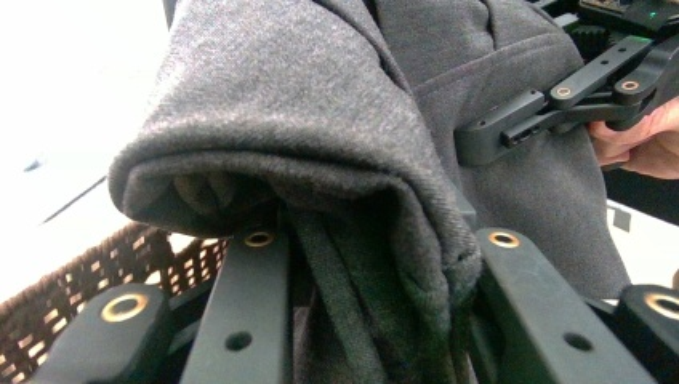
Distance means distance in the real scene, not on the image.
Input: What's the as-the-crow-flies distance from the spot at [494, 324] to the spot at [540, 287]?
Output: Estimated: 1.1cm.
Input: At what distance from the camera does the spot at [495, 242] appear?
Output: That's 7.3cm.
Input: From this vantage point, how far off is the spot at [540, 287]?
Output: Depth: 6.0cm.
Input: Can you tell how far the spot at [200, 255] is from the camera?
Output: Around 27.4cm.
